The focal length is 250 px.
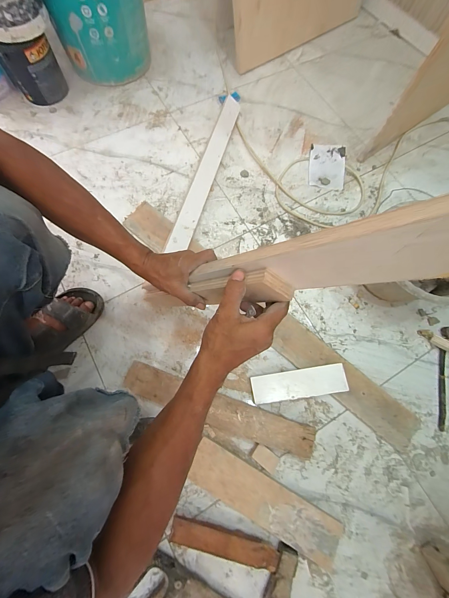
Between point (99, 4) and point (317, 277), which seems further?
point (99, 4)

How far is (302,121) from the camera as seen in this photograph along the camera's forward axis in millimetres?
818

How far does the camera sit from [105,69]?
76.9cm

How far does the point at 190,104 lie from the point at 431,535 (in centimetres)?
126.6

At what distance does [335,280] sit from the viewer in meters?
0.266

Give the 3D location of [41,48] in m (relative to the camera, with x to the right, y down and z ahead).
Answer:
(-0.498, -0.684, 0.650)

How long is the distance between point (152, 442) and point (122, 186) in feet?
2.215

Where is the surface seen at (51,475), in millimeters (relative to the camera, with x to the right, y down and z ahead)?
(-122, 123, 180)

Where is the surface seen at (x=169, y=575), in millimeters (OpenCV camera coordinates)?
(-99, 493, 473)

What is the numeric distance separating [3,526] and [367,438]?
640 mm

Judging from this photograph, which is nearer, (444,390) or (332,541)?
(332,541)

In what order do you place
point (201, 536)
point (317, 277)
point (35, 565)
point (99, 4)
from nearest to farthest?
point (35, 565) < point (317, 277) < point (201, 536) < point (99, 4)

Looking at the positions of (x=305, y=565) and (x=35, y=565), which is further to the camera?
(x=305, y=565)

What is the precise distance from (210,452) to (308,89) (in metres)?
1.133

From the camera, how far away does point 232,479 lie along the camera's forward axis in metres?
0.525

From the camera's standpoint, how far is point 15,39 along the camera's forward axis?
595mm

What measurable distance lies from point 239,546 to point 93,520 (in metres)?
0.433

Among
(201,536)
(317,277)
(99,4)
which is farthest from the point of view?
(99,4)

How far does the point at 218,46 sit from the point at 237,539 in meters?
1.417

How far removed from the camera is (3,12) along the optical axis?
544 mm

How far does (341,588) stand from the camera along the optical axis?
0.508 meters

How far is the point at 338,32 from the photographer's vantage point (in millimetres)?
927

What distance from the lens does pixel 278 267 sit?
27.6 cm
